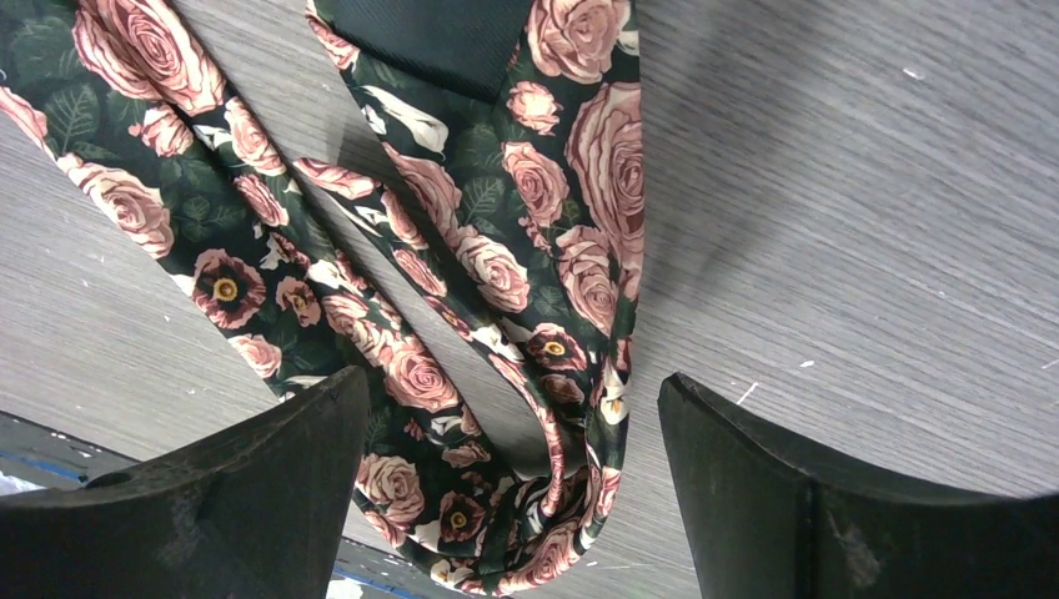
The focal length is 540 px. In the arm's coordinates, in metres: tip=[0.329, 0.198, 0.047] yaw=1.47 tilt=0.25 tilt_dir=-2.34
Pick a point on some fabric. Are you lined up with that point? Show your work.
Fabric: at (512, 240)
Spot straight below the gripper: (530, 308)
Offset right in the picture ≈ -0.006 m
Offset up in the picture ≈ 0.025 m
Picture right, in the arm's axes = (cos(yaw), sin(yaw)) = (cos(1.47), sin(1.47)) = (0.101, 0.995)
Picture up, in the arm's axes = (-sin(yaw), cos(yaw)) = (-0.995, 0.101)
Move = offset right × picture right + offset up × picture up = -0.006 × (0.101, 0.995) + 0.025 × (-0.995, 0.101) = (-0.025, -0.003) m
Goal = tip + move = (0.329, 0.198) + (-0.025, -0.003) = (0.304, 0.195) m
Length of the move = √((-0.025)² + (-0.003)²) = 0.025 m
Lined up (within 0.02 m)? 0.025 ≥ 0.02, so no
